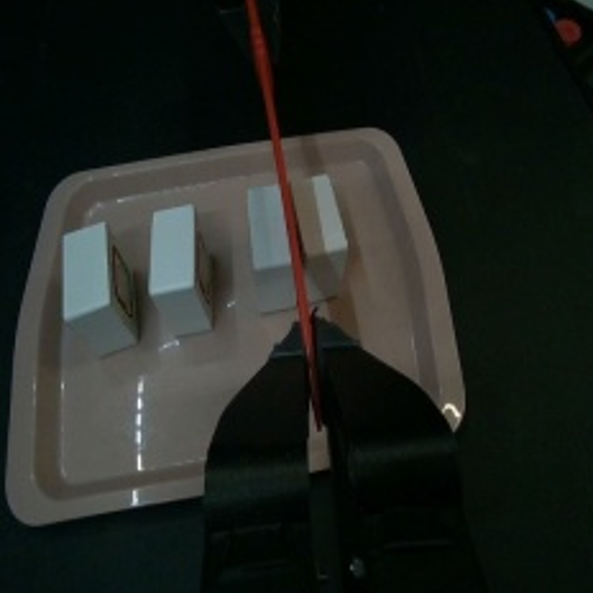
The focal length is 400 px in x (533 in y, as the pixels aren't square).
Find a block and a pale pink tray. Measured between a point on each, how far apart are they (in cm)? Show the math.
Block: pixel (100, 305), depth ≈ 17.6 cm
Pale pink tray: pixel (88, 435), depth ≈ 18.5 cm
Difference in the image plane ≈ 4.7 cm
Depth difference = 18.5 − 17.6 = 0.9 cm
Total distance = √(difference in the image plane² + depth difference²) = √(4.7² + 0.9²) = 4.8 cm
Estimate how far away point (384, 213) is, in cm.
22.3
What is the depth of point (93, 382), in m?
0.194
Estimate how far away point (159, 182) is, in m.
0.232
